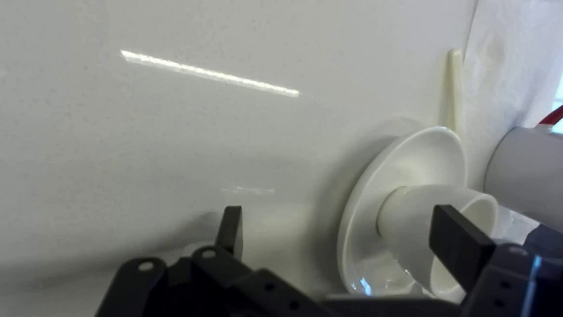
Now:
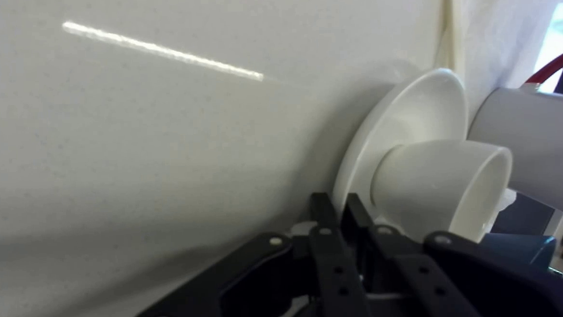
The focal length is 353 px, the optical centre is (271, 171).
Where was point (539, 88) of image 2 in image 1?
[552, 129]
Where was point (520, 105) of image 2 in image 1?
[532, 144]
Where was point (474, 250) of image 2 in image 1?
on the gripper
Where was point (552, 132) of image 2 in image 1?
[560, 169]
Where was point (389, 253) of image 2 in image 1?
on the gripper
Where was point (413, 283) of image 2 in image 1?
on the gripper
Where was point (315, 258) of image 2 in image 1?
on the gripper
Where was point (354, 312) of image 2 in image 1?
on the gripper
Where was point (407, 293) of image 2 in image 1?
on the gripper
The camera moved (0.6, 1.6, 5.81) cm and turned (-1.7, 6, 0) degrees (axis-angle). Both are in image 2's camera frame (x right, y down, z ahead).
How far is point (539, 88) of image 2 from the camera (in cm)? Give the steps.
Same point in image 1: (552, 129)
Lens distortion: small
With the camera's turn undone = (552, 129) rotated by (1.7, -6, 0) degrees = (497, 122)
Parallax in x = 497 - 539 = -42 px
Pixels from centre = 497 - 271 = 226 px
Depth = (focal length * move right - pixels from centre * move ahead) / parallax = (353 * 0.6 - 226 * 5.81) / (-42) = (211.8 - 1313.06) / (-42) = -1101.26 / (-42) = 26.2 cm
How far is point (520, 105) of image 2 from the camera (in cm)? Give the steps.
Same point in image 1: (532, 144)
Lens distortion: small
With the camera's turn undone = (532, 144) rotated by (1.7, -6, 0) degrees = (479, 136)
Parallax in x = 479 - 520 = -41 px
Pixels from centre = 479 - 271 = 208 px
Depth = (focal length * move right - pixels from centre * move ahead) / parallax = (353 * 0.6 - 208 * 5.81) / (-41) = (211.8 - 1208.48) / (-41) = -996.68 / (-41) = 24.3 cm
